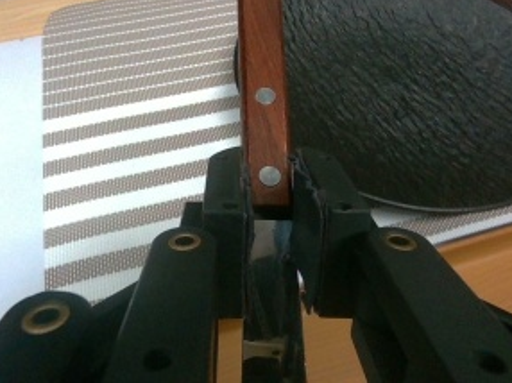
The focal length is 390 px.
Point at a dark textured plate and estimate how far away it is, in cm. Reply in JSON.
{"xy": [434, 92], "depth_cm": 24.7}
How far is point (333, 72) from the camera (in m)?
0.255
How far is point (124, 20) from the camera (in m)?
0.308
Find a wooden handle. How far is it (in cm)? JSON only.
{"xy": [260, 2], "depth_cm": 11.9}
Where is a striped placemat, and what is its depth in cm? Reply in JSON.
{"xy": [142, 93], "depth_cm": 26.2}
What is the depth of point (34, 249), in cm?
20.0
